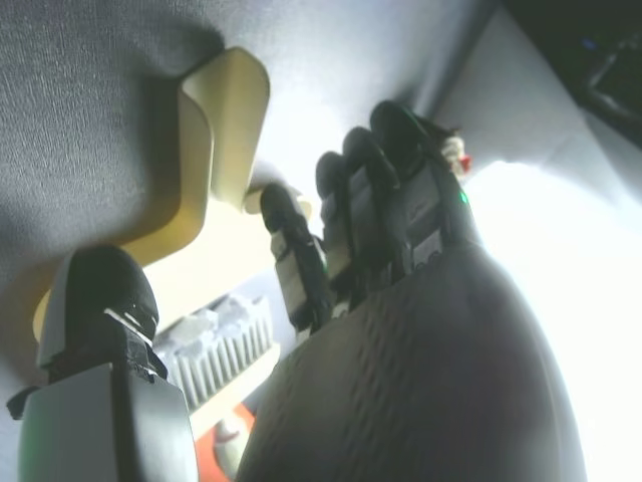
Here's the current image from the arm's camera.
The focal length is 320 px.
The z-distance from the camera to the point at (175, 132) is 13.3 centimetres.
Weighing the point at (259, 323) against the point at (289, 24) for camera distance, the nearer is the point at (289, 24).
A straight line from the point at (227, 242) to the point at (215, 213) would be 3.4 centimetres long.
The z-distance from the camera to the point at (227, 242) is 21.4 centimetres.
From the point at (259, 323) to the point at (175, 132) it is 23.6 centimetres.
